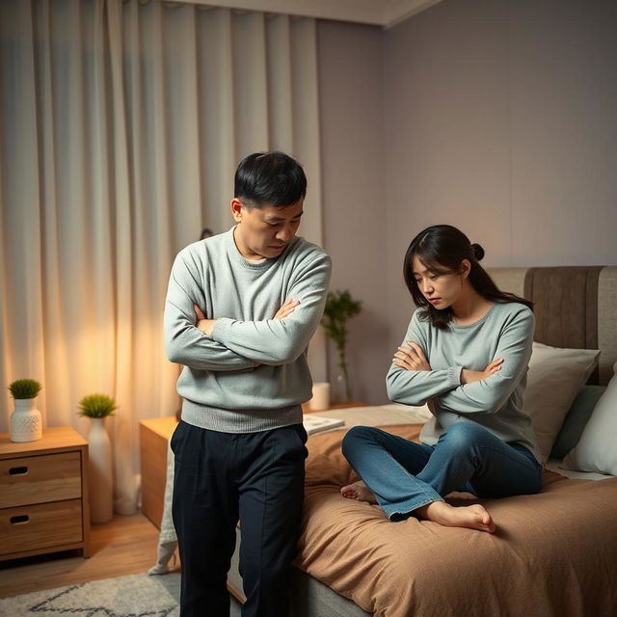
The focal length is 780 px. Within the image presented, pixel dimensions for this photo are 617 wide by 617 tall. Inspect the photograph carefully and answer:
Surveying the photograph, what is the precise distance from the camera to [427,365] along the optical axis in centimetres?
229

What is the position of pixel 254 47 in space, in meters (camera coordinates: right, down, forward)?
(-0.28, -1.33, 3.99)

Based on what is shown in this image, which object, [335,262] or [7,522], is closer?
[7,522]

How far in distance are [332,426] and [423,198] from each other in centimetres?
154

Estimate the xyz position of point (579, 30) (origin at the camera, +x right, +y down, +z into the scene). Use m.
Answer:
(1.05, -1.07, 3.03)

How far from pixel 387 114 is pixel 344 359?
137 cm

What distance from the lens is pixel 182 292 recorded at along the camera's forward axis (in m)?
2.06

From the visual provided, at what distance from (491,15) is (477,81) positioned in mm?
286

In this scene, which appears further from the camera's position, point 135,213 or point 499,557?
point 135,213

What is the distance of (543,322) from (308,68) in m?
1.92

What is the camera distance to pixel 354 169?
14.0 ft

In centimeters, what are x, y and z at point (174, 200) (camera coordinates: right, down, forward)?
(-66, -53, 387)

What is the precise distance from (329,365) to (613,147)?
1.94 m

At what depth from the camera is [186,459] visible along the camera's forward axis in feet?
6.64

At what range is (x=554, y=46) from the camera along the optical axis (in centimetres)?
317

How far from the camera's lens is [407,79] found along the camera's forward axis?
13.5 feet

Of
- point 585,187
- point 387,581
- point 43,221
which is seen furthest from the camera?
point 43,221

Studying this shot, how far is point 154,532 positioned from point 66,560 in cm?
42

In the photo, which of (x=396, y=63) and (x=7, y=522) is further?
(x=396, y=63)

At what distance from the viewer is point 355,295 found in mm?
4301

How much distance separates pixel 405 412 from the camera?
10.8 feet

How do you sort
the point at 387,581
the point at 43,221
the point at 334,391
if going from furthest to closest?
the point at 334,391, the point at 43,221, the point at 387,581

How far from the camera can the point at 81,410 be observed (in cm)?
370
